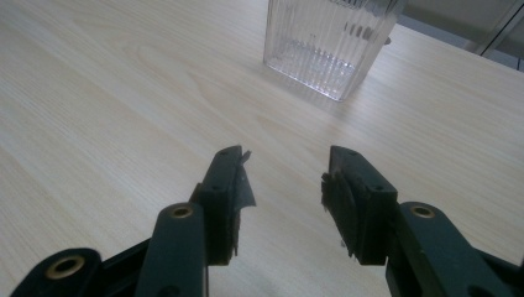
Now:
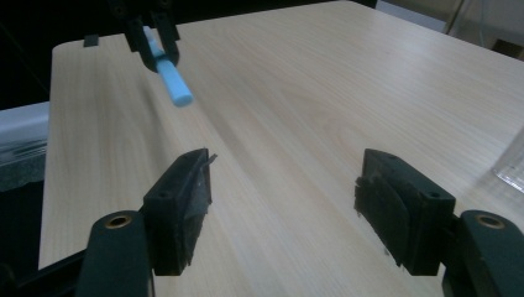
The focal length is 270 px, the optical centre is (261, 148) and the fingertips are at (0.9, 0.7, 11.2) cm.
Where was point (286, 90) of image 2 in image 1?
[79, 20]
